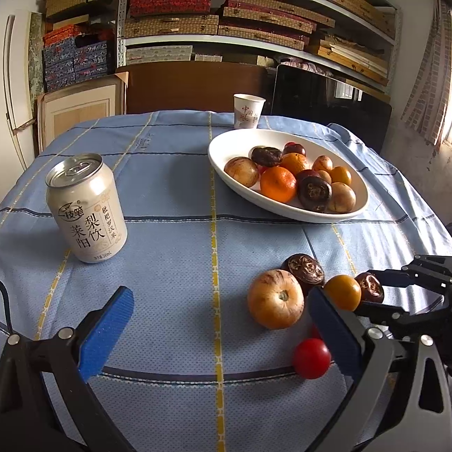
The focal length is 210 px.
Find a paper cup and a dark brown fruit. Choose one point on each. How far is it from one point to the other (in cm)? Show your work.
Paper cup: at (249, 105), depth: about 41.0 cm
Dark brown fruit: at (266, 156), depth: about 24.5 cm
Difference in the image plane: about 18.1 cm
Depth difference = 41.0 - 24.5 = 16.5 cm
Distance = sqrt(difference in the image plane^2 + depth difference^2) = sqrt(18.1^2 + 16.5^2) = 24.5 cm
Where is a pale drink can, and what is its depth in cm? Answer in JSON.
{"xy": [81, 195], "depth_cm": 13.3}
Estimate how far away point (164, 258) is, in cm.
19.8
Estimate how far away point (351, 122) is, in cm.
112.3
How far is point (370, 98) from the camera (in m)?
0.994
